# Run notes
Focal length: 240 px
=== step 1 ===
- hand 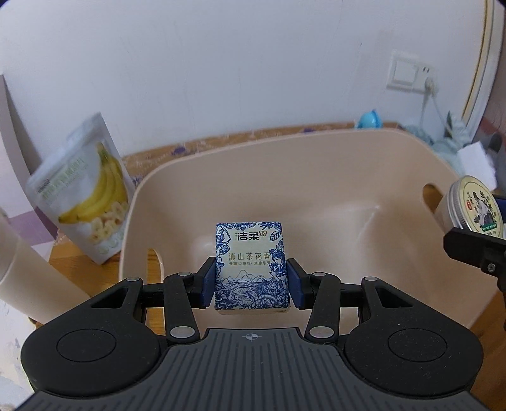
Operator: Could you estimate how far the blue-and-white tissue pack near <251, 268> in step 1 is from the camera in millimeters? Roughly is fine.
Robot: roughly 141 mm
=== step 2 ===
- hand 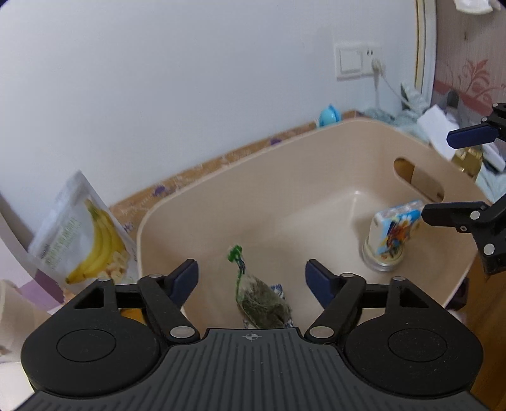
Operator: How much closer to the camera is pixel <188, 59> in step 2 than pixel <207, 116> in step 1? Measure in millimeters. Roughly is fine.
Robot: 78 mm
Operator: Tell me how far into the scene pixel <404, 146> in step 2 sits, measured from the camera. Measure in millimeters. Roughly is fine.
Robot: roughly 231 mm
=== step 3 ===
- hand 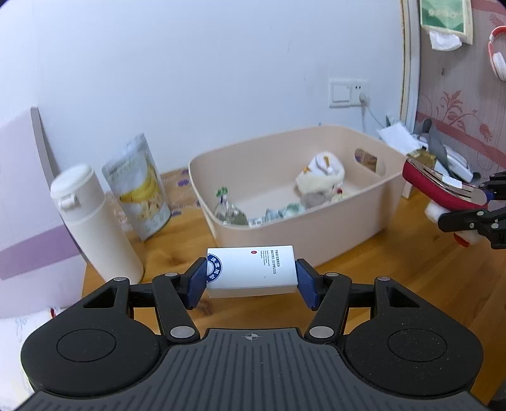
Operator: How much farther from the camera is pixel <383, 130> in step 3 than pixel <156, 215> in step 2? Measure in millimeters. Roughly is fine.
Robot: 239 mm
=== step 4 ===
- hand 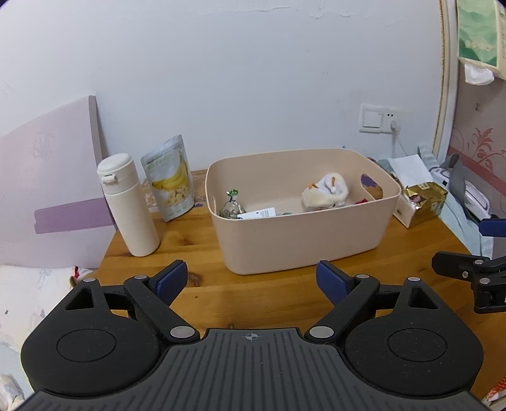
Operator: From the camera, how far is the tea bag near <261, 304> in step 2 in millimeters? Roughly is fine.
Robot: roughly 179 mm
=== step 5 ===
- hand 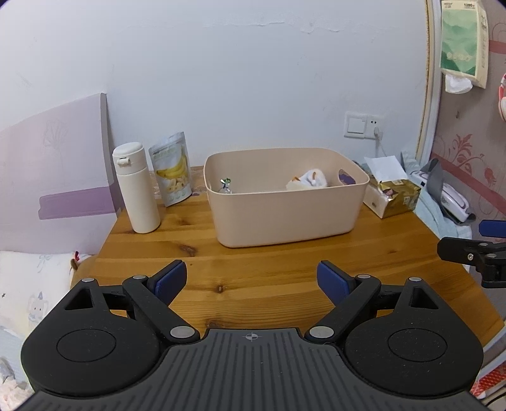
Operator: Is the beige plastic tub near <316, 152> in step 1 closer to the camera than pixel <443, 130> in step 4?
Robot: yes
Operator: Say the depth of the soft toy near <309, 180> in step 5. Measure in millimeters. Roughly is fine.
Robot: roughly 538 mm
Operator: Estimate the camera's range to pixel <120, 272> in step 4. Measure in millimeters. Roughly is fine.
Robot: roughly 364 mm
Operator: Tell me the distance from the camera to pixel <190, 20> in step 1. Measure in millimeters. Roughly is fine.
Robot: roughly 273 mm
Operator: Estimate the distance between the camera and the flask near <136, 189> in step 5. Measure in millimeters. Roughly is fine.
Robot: roughly 404 mm
